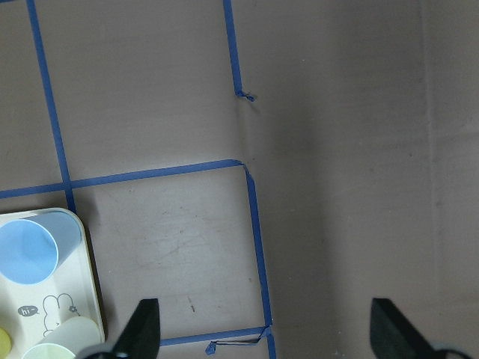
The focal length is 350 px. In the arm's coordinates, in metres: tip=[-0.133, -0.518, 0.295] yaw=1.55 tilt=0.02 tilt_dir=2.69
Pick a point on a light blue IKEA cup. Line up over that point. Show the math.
Light blue IKEA cup: at (37, 243)
Going straight down, the gripper lands at: (250, 203)
Error right in the picture ≈ -0.280 m
Error up in the picture ≈ -0.045 m
Picture right, in the arm's axes = (cos(yaw), sin(yaw)) = (cos(1.55), sin(1.55)) = (0.021, 1.000)
Picture up, in the arm's axes = (-sin(yaw), cos(yaw)) = (-1.000, 0.021)
Move = error right · picture right + error up · picture up = -0.280 · (0.021, 1.000) + (-0.045) · (-1.000, 0.021) = (0.039, -0.281) m
Goal = tip + move = (-0.133, -0.518) + (0.039, -0.281) = (-0.094, -0.799) m
Length of the move = √(0.039² + (-0.281)²) = 0.284 m
Lined up before moving (within 0.02 m)? 0.284 ≥ 0.02, so no
